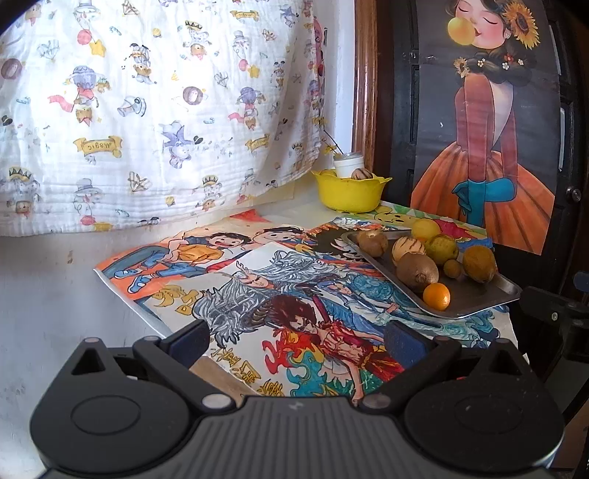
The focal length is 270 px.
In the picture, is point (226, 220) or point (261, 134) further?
point (226, 220)

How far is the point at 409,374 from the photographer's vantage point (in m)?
0.07

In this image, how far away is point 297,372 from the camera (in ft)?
0.64

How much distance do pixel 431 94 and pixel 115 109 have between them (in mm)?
992

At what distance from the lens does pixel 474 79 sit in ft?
2.23

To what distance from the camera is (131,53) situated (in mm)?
252

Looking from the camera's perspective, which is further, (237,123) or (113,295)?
(237,123)

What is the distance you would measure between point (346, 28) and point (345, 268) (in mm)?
837

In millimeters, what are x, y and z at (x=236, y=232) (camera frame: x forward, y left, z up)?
(520, 117, 45)

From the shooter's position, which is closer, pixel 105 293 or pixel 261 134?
pixel 105 293

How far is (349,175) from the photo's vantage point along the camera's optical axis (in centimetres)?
67.0

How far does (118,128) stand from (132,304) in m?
0.24

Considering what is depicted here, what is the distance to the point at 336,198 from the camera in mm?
680

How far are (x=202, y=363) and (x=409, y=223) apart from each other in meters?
0.63

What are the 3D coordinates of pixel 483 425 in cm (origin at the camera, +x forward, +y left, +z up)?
(4.2, -4.2, -3.8)

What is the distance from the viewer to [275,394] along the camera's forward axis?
0.17 meters

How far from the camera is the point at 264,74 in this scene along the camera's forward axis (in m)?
0.45

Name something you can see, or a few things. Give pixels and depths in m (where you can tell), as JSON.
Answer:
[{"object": "yellow bowl", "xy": [348, 193], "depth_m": 0.659}, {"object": "patterned cloth", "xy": [147, 111], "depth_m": 0.307}, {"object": "metal tray", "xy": [475, 300], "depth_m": 0.299}, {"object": "white jar", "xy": [349, 165], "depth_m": 0.658}, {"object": "striped pale fruit", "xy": [407, 249]}]
